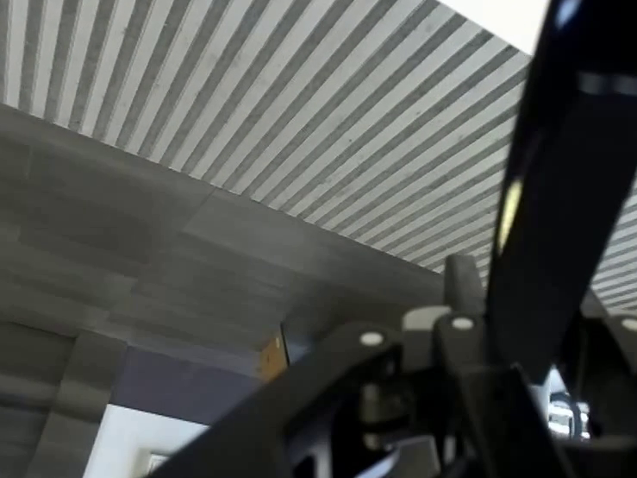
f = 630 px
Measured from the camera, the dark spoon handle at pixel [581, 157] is 0.10 m away.
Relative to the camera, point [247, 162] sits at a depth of 2.15 m.
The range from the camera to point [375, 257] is 2.64 m.
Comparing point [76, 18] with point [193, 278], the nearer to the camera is point [76, 18].
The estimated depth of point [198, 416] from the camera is 4.75 m.
